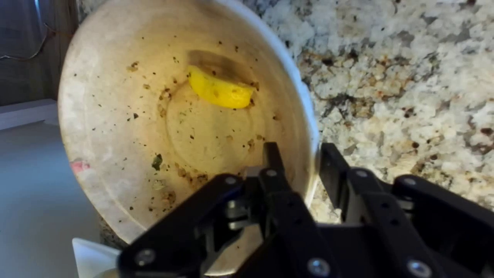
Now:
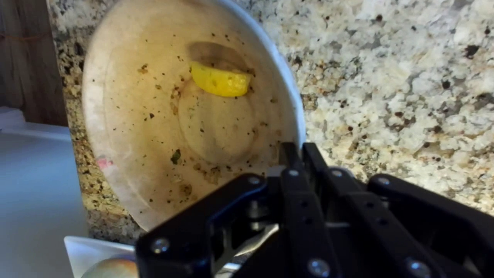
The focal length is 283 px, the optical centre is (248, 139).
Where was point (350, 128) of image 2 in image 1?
[415, 144]
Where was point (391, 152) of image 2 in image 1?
[470, 180]
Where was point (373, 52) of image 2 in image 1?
[457, 47]
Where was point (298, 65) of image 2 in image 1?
[353, 60]
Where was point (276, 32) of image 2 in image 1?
[327, 18]
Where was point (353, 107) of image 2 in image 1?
[422, 117]
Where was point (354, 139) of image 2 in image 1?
[419, 159]
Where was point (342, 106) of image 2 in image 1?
[406, 116]
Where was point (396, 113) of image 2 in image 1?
[482, 130]
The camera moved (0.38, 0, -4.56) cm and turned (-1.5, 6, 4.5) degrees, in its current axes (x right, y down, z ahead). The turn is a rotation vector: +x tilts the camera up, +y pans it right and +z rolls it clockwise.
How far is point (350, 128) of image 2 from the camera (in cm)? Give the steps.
Same point in image 1: (415, 144)
Lens distortion: small
Without the rotation = (415, 144) rotated by (1.5, -6, -4.5) degrees = (377, 125)
Parallax in x = 377 - 350 = 27 px
Pixels from centre = 377 - 248 = 129 px
Depth = (focal length * move right - pixels from centre * move ahead) / parallax = (283 * 0.38 - 129 * (-4.56)) / 27 = (107.54 - (-588.24)) / 27 = 695.78 / 27 = 25.8 cm
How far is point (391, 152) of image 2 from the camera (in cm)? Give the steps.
Same point in image 1: (470, 180)
Lens distortion: small
Without the rotation = (470, 180) rotated by (1.5, -6, -4.5) degrees = (427, 155)
Parallax in x = 427 - 391 = 36 px
Pixels from centre = 427 - 248 = 179 px
Depth = (focal length * move right - pixels from centre * move ahead) / parallax = (283 * 0.38 - 179 * (-4.56)) / 36 = (107.54 - (-816.24)) / 36 = 923.78 / 36 = 25.7 cm
